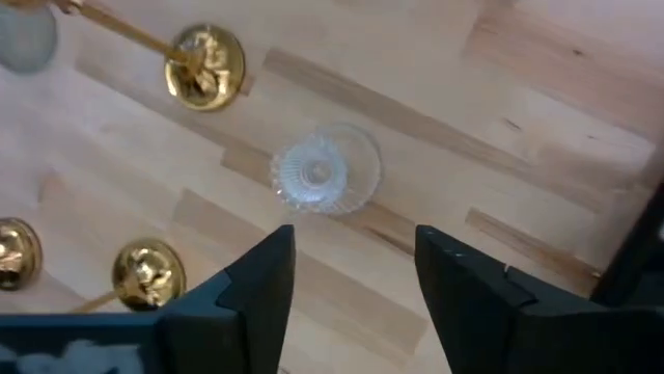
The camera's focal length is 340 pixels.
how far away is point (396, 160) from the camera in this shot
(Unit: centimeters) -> Close to 23.9 centimeters.
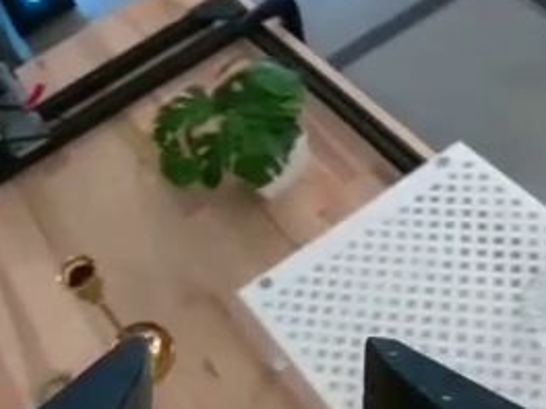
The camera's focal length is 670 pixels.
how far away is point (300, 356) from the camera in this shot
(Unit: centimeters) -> Close to 46.3 centimeters.
